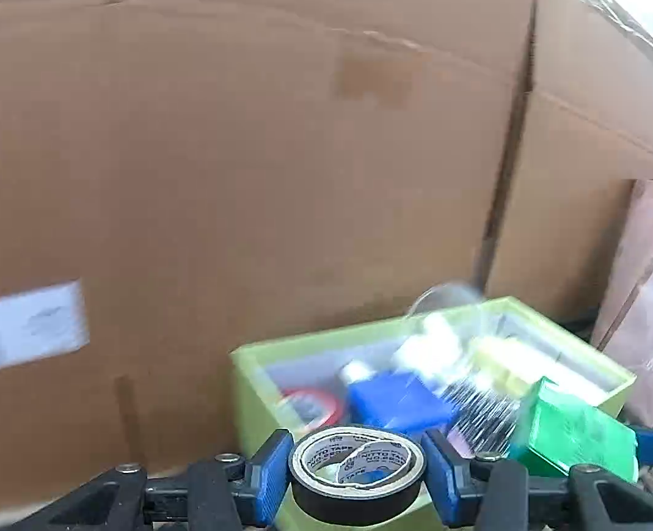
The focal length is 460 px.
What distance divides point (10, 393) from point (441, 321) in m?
0.327

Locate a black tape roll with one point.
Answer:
(358, 490)

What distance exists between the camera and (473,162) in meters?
0.323

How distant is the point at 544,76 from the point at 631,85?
18.7 centimetres

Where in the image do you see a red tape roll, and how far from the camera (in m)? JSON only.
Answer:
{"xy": [312, 404], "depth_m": 0.305}

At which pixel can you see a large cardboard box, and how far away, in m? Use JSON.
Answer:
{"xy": [211, 160], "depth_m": 0.229}

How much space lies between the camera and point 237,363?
27.8 cm

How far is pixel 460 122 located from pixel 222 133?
0.562 ft

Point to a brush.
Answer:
[480, 410]

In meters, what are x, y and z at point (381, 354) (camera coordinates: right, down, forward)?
(0.042, 0.068, 0.338)

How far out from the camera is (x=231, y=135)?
0.229 meters

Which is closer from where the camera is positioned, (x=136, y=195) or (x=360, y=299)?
(x=136, y=195)

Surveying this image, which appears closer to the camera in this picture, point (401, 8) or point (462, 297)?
point (401, 8)

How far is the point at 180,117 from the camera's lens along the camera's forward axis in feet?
0.696

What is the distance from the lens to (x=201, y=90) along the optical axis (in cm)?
21.2

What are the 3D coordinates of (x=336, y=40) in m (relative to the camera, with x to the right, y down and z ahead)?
(0.003, -0.131, 0.237)

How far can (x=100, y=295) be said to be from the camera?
22.0cm

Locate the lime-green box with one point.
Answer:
[266, 392]

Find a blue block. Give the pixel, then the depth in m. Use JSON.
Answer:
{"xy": [394, 404], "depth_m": 0.288}

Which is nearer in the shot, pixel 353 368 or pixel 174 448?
pixel 174 448

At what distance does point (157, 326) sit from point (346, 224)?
0.435 feet

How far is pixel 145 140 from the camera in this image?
20.7 centimetres

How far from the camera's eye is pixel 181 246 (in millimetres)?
236
